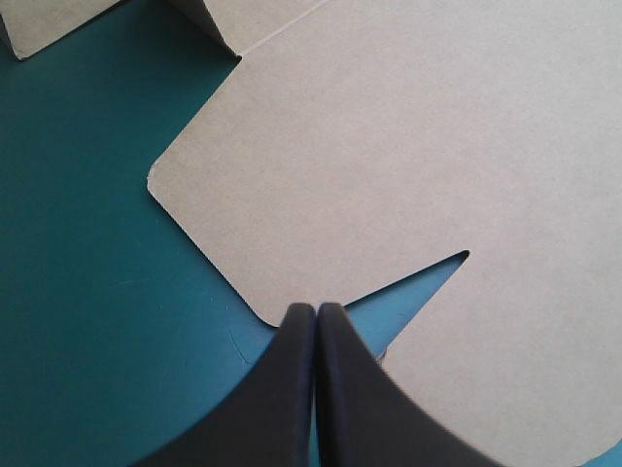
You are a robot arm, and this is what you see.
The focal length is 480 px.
**Question:** So how far away from us is the spot at column 111, row 312 in this picture? Answer in millimetres. No need to be exact. Just the number.
**Answer:** 233

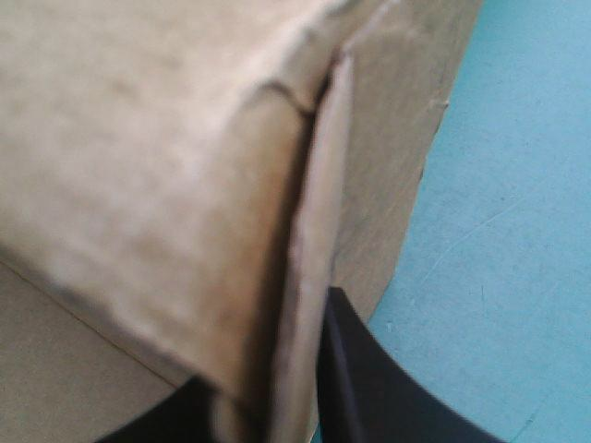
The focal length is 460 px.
**Question:** So how far away from us is the spot at column 515, row 336 in this picture? Answer in millimetres. No need to be exact. Just the number.
**Answer:** 210

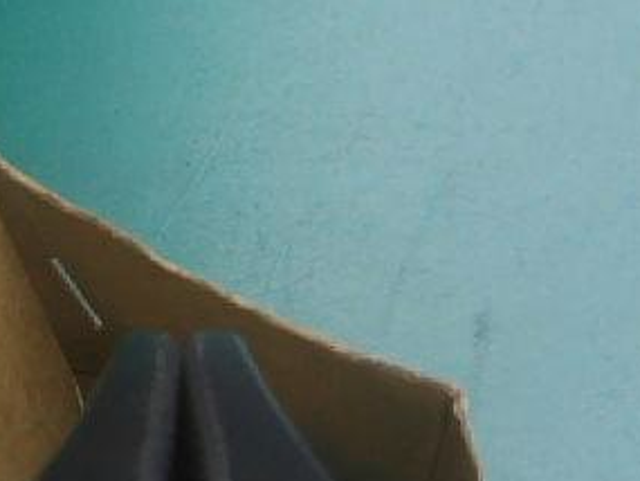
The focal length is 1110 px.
**Question:** So how far away from us is the spot at column 555, row 194 in this picture? Answer in millimetres. No need to be exact. Just the number.
**Answer:** 407

